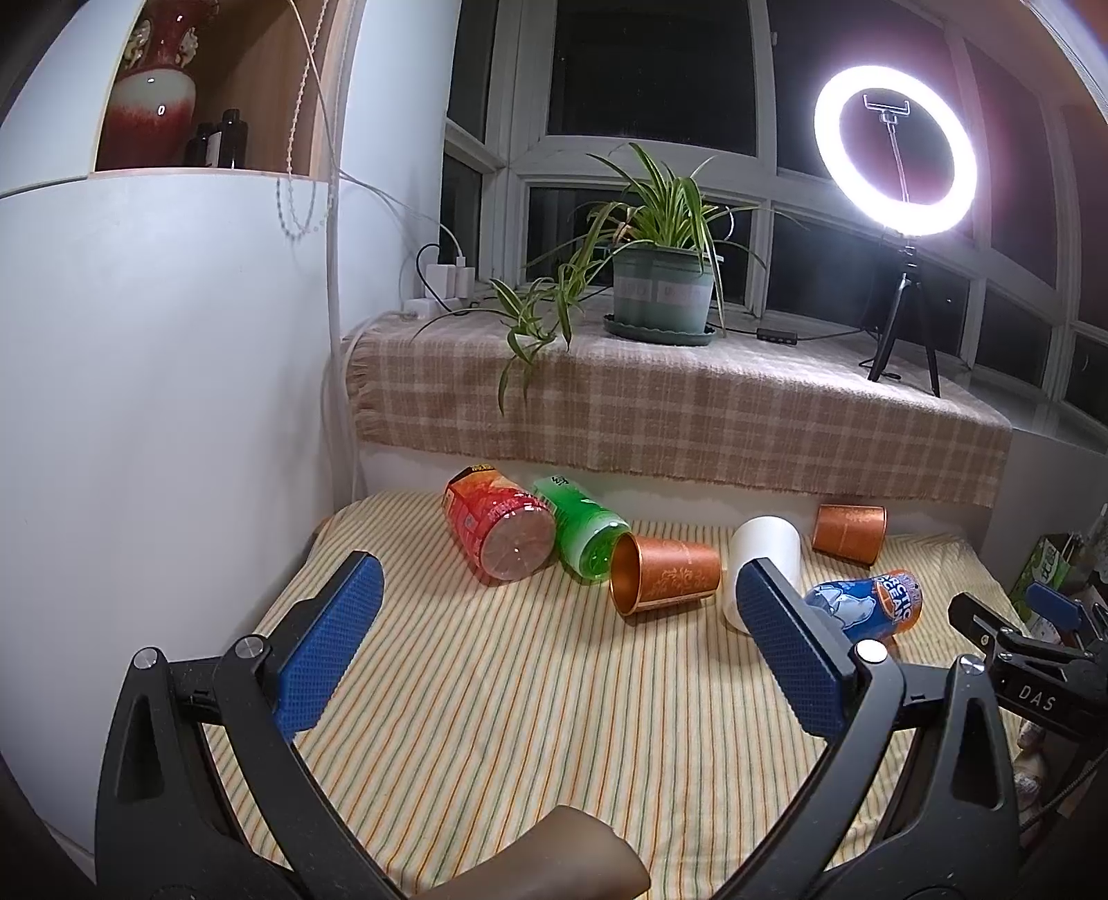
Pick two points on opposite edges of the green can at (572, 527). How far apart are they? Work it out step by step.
Actual size ≈ 6.1 cm
Opposite edges: (556, 550), (594, 499)
Apparent size = √((594 - 556)² + (550 - 499)²) = 64 px
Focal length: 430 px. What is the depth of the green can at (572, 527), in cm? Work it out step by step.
Distance = focal length × actual size / apparent size = 430 × 6.1 / 64 = 41.0 cm
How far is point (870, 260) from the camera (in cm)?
94.2
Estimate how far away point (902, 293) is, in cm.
40.2
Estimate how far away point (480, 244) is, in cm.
104.7
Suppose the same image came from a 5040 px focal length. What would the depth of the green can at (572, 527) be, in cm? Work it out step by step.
Distance = focal length × actual size / apparent size = 5040 × 6.1 / 64 = 480.4 cm
